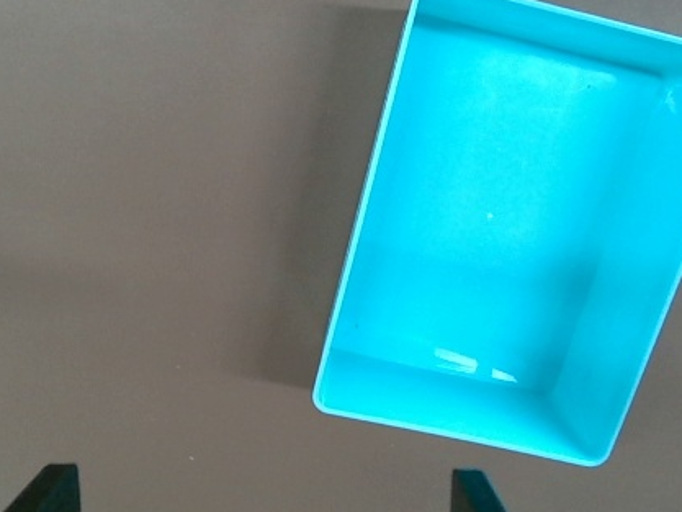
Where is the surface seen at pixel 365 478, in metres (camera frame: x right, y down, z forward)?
(0.024, 0.218, 0.623)

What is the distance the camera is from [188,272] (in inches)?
22.12

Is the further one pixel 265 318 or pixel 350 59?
pixel 265 318

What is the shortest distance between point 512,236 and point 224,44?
29.5cm

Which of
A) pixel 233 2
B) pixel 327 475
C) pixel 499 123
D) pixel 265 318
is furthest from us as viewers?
pixel 327 475

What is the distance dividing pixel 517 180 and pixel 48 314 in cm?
43.6

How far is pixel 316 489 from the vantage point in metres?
0.62

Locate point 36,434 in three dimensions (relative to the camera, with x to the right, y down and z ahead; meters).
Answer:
(-0.295, 0.173, 0.598)

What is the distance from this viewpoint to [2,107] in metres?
0.52

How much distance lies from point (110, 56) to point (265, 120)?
138 mm

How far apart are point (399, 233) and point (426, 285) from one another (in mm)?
54

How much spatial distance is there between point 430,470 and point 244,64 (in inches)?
16.41

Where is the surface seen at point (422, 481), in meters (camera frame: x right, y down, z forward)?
(0.080, 0.222, 0.625)

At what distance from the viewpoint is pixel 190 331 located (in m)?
0.58

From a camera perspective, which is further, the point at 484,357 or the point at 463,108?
the point at 484,357

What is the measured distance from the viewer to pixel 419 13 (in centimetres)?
51.0

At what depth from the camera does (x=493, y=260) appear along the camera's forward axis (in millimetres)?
568

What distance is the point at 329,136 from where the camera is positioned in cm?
53.5

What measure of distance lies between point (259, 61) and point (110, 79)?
0.12 m

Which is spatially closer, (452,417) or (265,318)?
(452,417)

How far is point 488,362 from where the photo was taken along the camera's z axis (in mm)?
593

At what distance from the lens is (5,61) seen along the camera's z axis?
509 mm

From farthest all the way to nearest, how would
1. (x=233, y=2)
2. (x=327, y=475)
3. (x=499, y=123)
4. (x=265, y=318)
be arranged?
1. (x=327, y=475)
2. (x=265, y=318)
3. (x=499, y=123)
4. (x=233, y=2)
